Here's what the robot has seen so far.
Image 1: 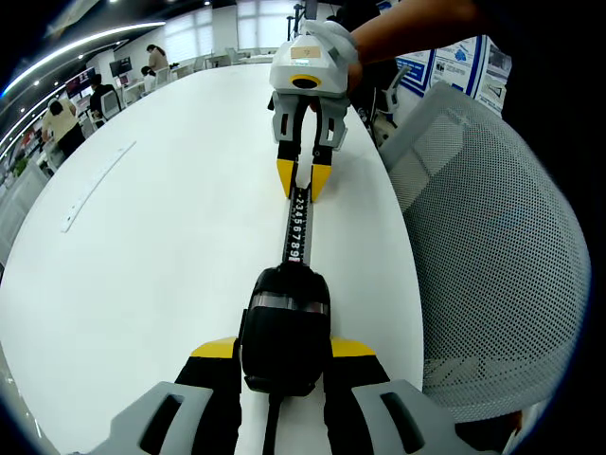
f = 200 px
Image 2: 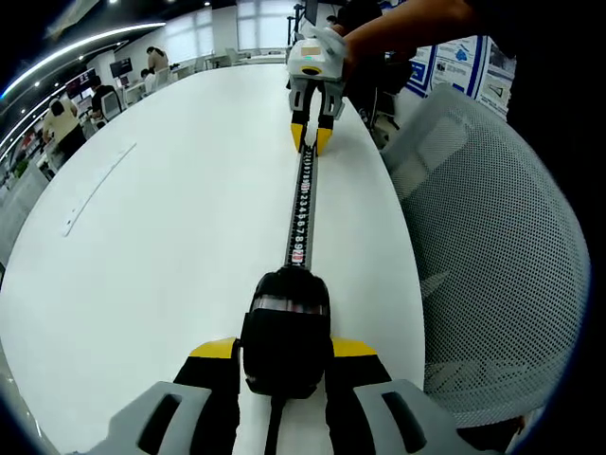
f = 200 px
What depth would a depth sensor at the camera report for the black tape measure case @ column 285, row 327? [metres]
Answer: 0.091
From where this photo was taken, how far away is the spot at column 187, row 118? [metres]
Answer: 0.422
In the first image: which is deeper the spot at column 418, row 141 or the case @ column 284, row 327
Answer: spot at column 418, row 141
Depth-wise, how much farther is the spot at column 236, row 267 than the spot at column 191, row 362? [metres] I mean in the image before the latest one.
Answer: 0.123
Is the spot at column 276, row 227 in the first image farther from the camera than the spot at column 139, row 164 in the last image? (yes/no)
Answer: no
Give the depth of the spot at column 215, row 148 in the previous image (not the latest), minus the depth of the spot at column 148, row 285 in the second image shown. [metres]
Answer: 0.141
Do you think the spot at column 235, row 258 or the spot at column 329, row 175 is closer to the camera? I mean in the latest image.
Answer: spot at column 235, row 258
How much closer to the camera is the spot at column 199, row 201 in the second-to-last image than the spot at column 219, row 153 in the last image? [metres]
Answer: 0.070
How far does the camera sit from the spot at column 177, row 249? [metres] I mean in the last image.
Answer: 0.203
